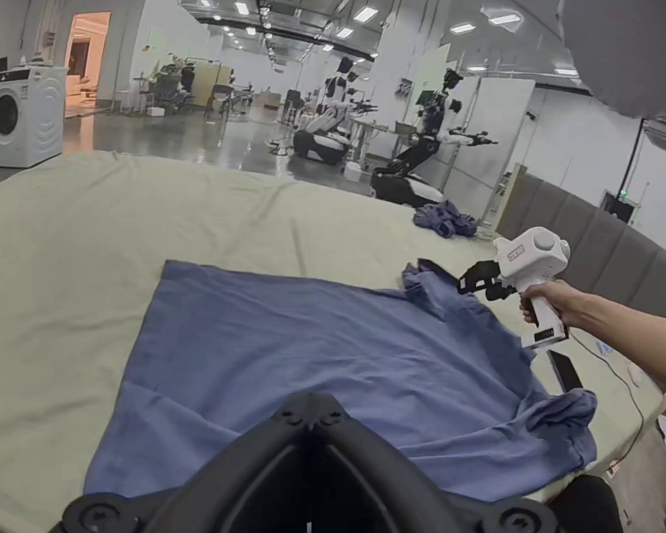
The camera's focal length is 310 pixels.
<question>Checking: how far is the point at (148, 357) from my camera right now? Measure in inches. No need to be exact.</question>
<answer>Around 11 inches</answer>
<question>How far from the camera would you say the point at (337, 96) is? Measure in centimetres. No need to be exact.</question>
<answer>Around 373 centimetres</answer>
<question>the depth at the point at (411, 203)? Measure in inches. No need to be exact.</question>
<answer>Around 110 inches</answer>
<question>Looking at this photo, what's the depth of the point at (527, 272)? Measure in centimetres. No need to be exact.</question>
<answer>Around 48 centimetres</answer>
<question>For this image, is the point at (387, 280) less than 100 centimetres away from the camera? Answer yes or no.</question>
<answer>Yes</answer>
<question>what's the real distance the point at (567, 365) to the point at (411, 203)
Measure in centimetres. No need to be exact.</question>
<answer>Around 243 centimetres</answer>
